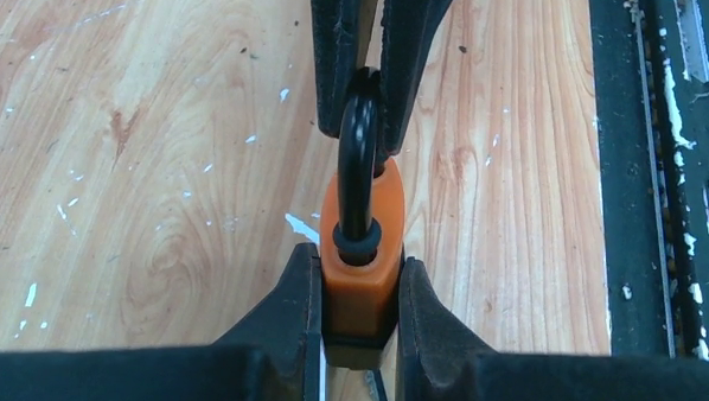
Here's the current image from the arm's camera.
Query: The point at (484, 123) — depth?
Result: About 0.218 meters.
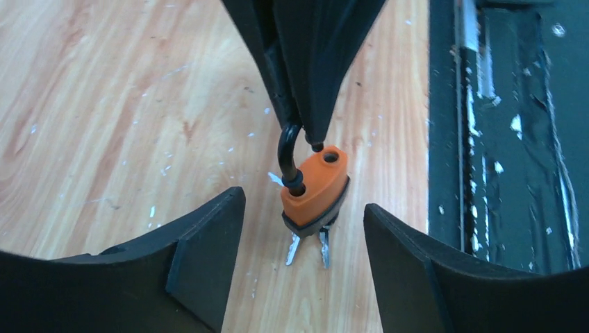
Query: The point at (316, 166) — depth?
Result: About 0.150 meters.
